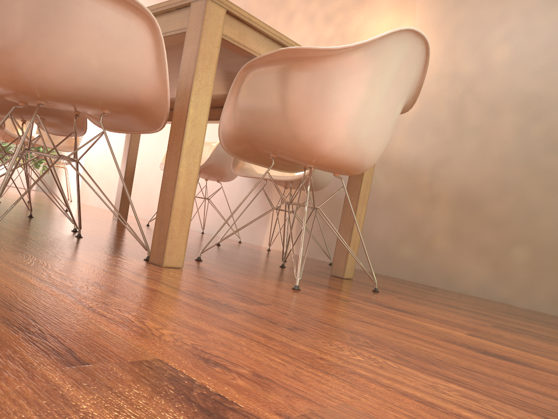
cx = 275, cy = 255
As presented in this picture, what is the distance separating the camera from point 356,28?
312 centimetres

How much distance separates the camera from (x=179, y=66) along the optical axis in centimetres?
210

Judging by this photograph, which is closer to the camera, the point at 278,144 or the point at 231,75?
the point at 278,144

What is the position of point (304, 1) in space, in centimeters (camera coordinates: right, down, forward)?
(21, -182, 344)

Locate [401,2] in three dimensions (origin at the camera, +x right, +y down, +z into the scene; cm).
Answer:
(76, -153, 291)

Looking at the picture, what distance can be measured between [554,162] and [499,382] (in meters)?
1.90

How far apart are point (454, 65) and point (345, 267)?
140 centimetres

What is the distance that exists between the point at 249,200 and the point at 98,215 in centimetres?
117

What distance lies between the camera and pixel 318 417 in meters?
0.50

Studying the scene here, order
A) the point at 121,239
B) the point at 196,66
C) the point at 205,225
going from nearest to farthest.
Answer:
1. the point at 196,66
2. the point at 121,239
3. the point at 205,225

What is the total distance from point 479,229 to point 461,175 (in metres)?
0.31

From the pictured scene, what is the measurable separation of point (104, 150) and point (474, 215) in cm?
410

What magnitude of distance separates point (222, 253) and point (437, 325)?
49.2 inches

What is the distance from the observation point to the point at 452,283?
2581 millimetres

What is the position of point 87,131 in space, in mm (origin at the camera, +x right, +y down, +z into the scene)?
(-2779, -1847, 7111)

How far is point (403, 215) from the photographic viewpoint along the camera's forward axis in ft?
9.19

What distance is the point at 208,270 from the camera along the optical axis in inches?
60.7

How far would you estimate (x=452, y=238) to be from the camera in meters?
2.60

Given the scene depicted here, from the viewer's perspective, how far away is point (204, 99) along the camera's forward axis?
4.68 feet

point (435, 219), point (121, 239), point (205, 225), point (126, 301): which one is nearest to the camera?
point (126, 301)

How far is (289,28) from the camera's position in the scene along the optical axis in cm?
352

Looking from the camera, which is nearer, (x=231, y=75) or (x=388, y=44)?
(x=388, y=44)
